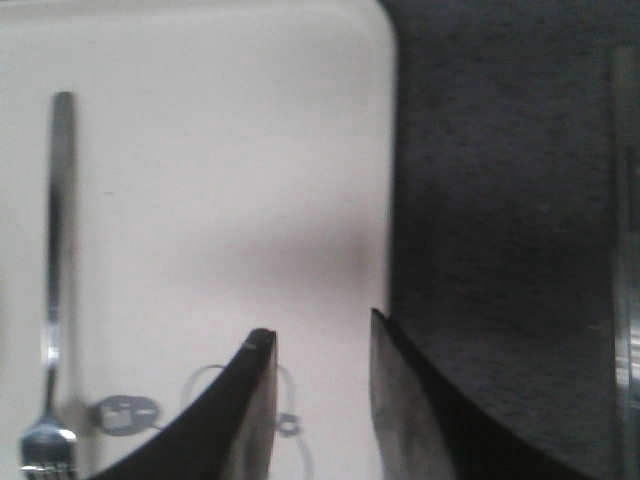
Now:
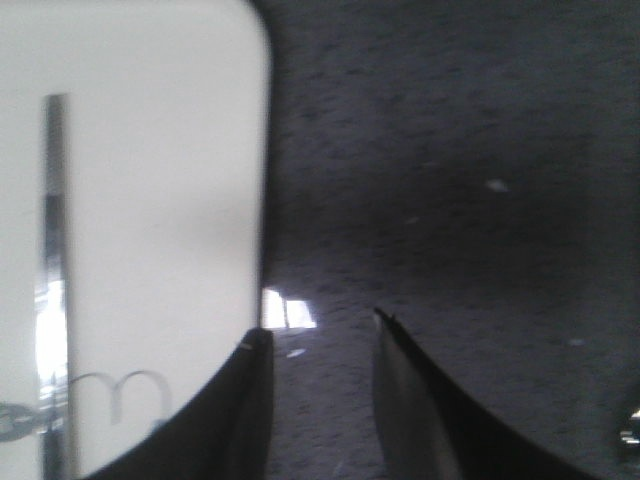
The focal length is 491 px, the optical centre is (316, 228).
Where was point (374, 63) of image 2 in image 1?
[499, 49]
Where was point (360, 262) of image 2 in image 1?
[492, 249]
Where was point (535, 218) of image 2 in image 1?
out of view
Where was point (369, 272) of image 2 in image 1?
[502, 259]
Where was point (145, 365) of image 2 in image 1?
hidden
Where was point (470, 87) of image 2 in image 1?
[599, 67]
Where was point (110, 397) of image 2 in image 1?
hidden
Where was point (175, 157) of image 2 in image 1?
[304, 151]
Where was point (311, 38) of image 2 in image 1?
[434, 30]
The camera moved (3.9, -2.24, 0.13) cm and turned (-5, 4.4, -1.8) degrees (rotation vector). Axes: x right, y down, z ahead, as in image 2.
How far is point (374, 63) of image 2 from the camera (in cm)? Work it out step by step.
Same point in image 1: (499, 49)
Lens distortion: small
With the camera's turn undone = (499, 49) rotated by (5, -4.4, 1.8) degrees = (469, 10)
Parallax in x = 469 - 374 = 95 px
Pixels from centre = 469 - 316 = 153 px
Depth = (focal length * move right - pixels from centre * move ahead) / parallax = (491 * 3.9 - 153 * 0.13) / 95 = (1914.9 - 19.89) / 95 = 1895.01 / 95 = 19.9 cm
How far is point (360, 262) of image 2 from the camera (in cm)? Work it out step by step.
Same point in image 1: (492, 249)
Lens distortion: small
With the camera's turn undone = (492, 249) rotated by (5, -4.4, 1.8) degrees = (450, 211)
Parallax in x = 450 - 360 = 90 px
Pixels from centre = 450 - 316 = 134 px
Depth = (focal length * move right - pixels from centre * move ahead) / parallax = (491 * 3.9 - 134 * 0.13) / 90 = (1914.9 - 17.42) / 90 = 1897.48 / 90 = 21.1 cm
